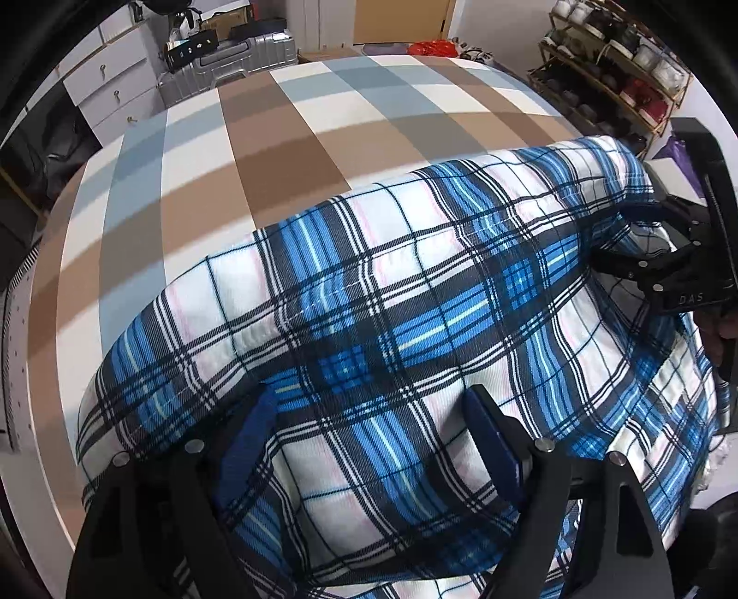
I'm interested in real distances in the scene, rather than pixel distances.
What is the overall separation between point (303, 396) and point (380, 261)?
0.057 m

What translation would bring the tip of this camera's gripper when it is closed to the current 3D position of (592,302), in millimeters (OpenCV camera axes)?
(142, -42, 7)

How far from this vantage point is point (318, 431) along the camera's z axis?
10.3 centimetres

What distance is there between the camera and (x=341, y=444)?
0.102 m

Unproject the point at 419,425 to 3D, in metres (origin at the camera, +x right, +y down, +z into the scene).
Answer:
(0.021, 0.044, 0.106)

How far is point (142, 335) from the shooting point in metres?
0.081

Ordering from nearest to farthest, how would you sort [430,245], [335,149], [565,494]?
1. [565,494]
2. [430,245]
3. [335,149]

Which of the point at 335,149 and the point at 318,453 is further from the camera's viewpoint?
the point at 335,149

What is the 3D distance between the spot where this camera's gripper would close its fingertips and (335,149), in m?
0.147

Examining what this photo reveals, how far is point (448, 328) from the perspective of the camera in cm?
10.8

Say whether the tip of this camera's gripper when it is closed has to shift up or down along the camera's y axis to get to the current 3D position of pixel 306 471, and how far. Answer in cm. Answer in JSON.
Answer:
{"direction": "down", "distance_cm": 2.8}

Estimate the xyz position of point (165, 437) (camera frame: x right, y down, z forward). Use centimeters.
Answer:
(-7.6, 4.6, 8.1)

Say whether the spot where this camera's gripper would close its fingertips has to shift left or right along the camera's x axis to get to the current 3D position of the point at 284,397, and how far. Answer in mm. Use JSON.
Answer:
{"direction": "left", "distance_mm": 31}

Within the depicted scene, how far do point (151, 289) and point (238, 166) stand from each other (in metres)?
0.094

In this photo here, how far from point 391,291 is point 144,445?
11.5cm

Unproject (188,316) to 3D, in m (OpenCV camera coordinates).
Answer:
(-0.062, 0.001, 0.086)

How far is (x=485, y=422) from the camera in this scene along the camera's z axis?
88mm

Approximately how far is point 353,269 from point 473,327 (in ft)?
0.182

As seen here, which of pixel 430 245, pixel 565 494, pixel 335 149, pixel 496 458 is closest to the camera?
pixel 565 494

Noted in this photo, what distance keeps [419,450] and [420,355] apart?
39mm

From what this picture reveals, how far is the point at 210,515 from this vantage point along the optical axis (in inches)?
1.72

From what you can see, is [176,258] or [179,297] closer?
[179,297]

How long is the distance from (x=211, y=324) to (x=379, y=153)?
14.6cm

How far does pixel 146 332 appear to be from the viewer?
3.21 inches

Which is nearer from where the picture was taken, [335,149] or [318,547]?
[318,547]

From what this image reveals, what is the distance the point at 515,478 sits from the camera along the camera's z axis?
6.1 cm

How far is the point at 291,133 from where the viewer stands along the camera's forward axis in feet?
0.544
